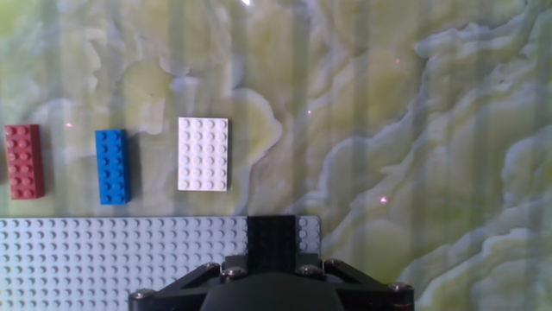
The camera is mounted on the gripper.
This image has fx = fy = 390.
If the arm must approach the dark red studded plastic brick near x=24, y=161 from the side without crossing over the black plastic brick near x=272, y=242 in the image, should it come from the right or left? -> left
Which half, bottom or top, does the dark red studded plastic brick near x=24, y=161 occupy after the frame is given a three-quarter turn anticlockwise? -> top
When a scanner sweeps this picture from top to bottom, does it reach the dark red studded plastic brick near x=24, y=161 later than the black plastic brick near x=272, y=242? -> no
